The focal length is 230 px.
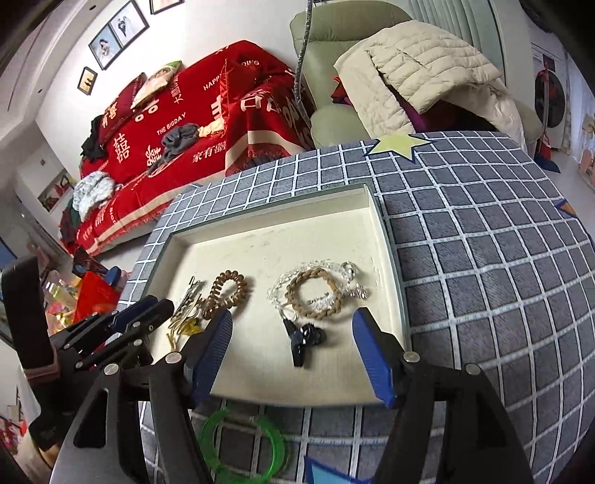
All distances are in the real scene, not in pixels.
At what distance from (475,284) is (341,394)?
0.148 m

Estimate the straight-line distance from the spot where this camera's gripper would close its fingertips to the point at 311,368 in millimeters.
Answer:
67

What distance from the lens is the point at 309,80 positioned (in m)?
0.870

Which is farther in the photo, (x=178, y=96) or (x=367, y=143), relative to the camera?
(x=178, y=96)

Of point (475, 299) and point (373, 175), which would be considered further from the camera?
point (373, 175)

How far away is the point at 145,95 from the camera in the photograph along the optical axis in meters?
1.111

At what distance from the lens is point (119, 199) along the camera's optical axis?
4.110 feet

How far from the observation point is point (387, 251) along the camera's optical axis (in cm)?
17.6

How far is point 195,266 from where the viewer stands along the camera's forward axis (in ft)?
0.974

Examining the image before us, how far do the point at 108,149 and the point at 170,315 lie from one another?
2.305 m

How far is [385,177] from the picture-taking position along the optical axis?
0.278m

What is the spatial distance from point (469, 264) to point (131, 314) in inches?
12.59

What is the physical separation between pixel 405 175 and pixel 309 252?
17.3 cm

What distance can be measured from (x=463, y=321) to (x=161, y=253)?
370 millimetres

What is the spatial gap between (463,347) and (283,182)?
324 millimetres

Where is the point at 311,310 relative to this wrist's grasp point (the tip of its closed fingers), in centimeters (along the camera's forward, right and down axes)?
(6.2, 1.7, 1.1)

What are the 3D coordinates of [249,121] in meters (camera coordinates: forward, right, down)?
(0.751, -0.157, -0.503)

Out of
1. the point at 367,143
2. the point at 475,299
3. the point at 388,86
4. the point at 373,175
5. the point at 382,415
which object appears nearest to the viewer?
the point at 382,415

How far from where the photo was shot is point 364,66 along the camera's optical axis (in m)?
0.464

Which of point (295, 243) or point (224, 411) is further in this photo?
point (295, 243)

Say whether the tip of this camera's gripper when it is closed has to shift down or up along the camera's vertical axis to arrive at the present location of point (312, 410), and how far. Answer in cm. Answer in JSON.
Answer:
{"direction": "down", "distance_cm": 8.3}

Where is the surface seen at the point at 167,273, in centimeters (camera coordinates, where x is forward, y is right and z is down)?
(30.0, -18.0, 2.7)

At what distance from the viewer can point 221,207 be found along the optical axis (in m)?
0.375

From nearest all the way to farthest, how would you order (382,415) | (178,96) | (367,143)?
(382,415)
(367,143)
(178,96)

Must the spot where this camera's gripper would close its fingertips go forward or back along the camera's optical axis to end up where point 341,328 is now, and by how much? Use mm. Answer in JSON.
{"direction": "forward", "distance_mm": 51}

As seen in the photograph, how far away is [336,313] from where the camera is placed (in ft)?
0.621

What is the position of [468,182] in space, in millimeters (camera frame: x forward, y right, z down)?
(222, 233, -94)
